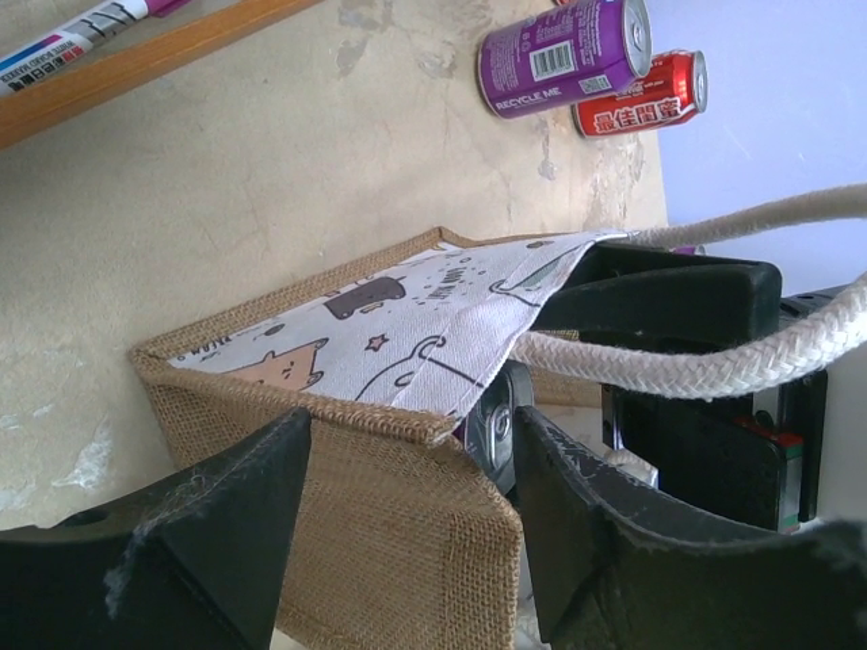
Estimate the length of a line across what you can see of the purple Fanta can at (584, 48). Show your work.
Actual size ≈ 12.1 cm
Edges: (479, 76), (649, 32)
Size in the image = sqrt((649 - 479)^2 + (76 - 32)^2) = 176 px
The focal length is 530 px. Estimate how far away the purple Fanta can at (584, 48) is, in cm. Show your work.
Distance from the camera = focal length * actual size / size in the image = 530 * 12.1 / 176 = 36.4 cm
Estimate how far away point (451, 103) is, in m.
0.381
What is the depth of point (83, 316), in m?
0.204
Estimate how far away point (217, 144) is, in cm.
24.4
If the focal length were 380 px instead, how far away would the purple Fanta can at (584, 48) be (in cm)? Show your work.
Distance from the camera = focal length * actual size / size in the image = 380 * 12.1 / 176 = 26.1 cm
